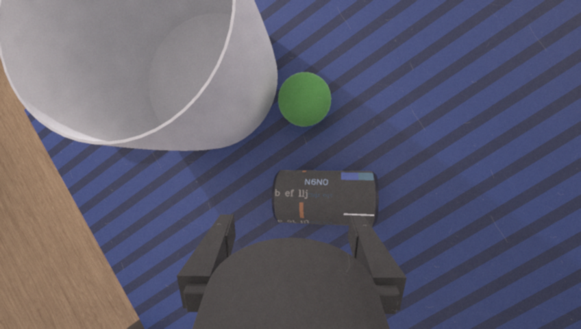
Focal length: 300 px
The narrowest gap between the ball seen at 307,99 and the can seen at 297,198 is 0.056 m.
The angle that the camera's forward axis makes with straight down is 10°.
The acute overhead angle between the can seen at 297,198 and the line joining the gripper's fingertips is 0°.
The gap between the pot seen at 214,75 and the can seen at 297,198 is 0.067 m.
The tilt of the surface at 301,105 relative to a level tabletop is 25°.
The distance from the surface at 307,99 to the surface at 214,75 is 0.143 m.
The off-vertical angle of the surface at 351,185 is 59°.
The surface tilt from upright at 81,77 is 2°.
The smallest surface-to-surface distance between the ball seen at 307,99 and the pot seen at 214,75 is 0.011 m.
